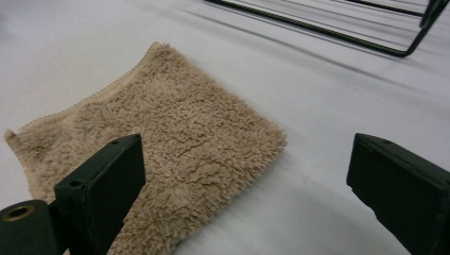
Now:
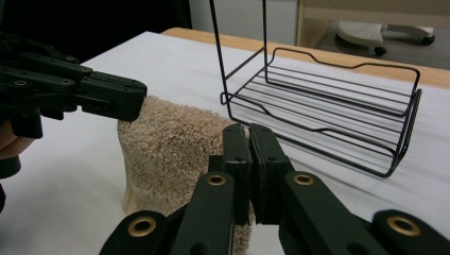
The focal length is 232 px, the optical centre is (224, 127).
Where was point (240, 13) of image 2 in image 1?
out of view
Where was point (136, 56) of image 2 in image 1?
out of view
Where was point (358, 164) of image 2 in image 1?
[367, 42]
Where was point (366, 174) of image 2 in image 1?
[377, 55]
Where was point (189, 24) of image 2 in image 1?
out of view
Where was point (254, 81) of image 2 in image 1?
out of view
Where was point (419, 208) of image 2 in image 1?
[446, 92]
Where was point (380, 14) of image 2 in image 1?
out of view
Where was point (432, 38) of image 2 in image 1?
out of view
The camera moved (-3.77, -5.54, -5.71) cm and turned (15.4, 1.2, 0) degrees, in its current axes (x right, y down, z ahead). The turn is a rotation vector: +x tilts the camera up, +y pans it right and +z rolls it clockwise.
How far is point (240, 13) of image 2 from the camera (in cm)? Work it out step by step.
In image 1: out of view, so can't triangulate
Depth ≈ 156.3 cm
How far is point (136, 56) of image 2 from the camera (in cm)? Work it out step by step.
In image 1: out of view, so can't triangulate
Depth ≈ 54.4 cm
